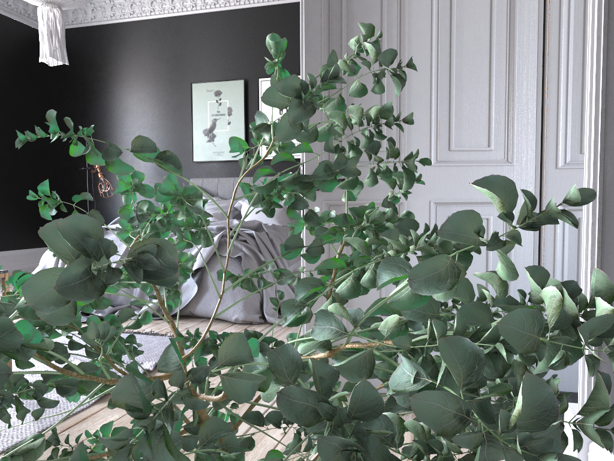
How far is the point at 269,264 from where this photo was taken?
2.85 ft

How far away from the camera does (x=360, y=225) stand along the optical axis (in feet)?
2.63

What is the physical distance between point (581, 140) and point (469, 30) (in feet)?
2.35

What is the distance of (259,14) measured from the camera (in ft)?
22.9

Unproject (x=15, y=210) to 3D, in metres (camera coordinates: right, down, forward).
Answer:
(-4.00, -0.41, 7.29)

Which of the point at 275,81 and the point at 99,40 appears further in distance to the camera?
the point at 99,40

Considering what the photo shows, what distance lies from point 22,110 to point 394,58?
8.06 metres

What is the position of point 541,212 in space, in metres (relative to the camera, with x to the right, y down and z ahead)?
(0.14, -0.02, 0.33)

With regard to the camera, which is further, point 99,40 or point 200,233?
point 99,40

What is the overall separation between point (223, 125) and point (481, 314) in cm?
705

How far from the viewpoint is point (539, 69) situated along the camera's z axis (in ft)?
7.93

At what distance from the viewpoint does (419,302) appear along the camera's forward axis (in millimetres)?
391

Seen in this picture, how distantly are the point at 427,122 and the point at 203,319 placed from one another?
2533 millimetres

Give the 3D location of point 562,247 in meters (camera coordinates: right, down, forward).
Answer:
(1.18, 0.03, 2.45)

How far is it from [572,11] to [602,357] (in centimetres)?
180

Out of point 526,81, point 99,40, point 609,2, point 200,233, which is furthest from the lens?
point 99,40

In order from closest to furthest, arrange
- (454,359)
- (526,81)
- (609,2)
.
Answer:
1. (454,359)
2. (609,2)
3. (526,81)

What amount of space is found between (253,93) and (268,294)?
3.74m

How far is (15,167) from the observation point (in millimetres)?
7282

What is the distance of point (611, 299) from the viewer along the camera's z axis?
1.27 ft

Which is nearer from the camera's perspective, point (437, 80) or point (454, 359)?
point (454, 359)

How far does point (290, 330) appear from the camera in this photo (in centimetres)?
382

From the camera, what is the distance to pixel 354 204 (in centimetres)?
245
